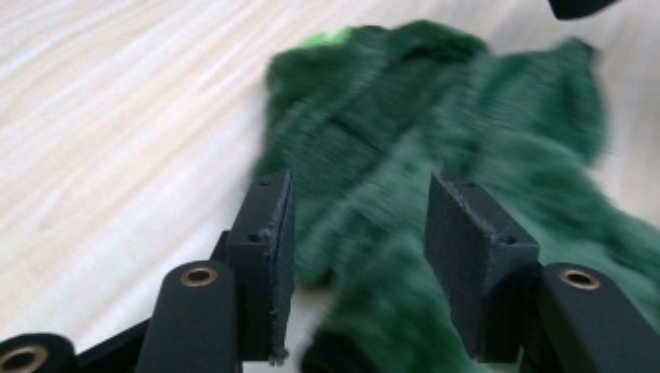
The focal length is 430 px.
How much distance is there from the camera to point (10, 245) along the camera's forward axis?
0.179m

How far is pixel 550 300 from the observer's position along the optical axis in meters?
0.065

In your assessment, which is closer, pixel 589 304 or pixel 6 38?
pixel 589 304

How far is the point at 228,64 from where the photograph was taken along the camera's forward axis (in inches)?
9.39

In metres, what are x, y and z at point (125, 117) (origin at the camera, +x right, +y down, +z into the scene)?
(-0.104, -0.035, 0.216)

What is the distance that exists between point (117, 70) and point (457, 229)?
0.717ft

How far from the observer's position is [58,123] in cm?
21.3

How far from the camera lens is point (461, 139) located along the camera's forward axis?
6.58 inches

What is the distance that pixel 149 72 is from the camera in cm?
23.4

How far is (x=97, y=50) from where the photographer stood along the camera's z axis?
24.1cm

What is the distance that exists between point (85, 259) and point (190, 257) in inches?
1.71

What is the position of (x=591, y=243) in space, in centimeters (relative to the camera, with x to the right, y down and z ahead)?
(9.1, 2.0, 14.9)

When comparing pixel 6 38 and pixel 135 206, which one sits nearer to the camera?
pixel 135 206

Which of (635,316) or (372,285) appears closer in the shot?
(635,316)

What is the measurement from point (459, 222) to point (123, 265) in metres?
0.146

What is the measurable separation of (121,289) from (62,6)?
19.6 centimetres

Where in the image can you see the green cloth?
(419,129)

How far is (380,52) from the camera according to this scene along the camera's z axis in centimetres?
18.4
